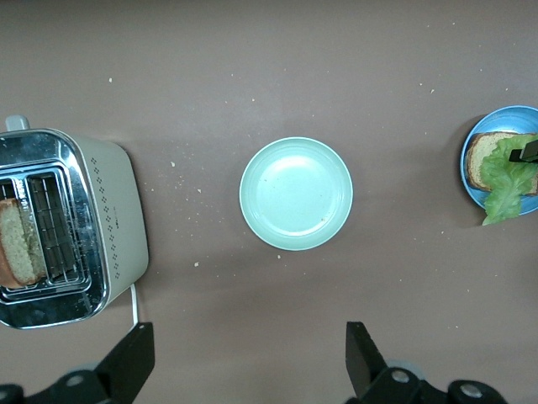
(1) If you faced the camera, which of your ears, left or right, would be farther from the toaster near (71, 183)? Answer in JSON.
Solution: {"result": "left"}
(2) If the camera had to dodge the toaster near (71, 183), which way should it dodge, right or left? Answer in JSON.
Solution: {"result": "right"}
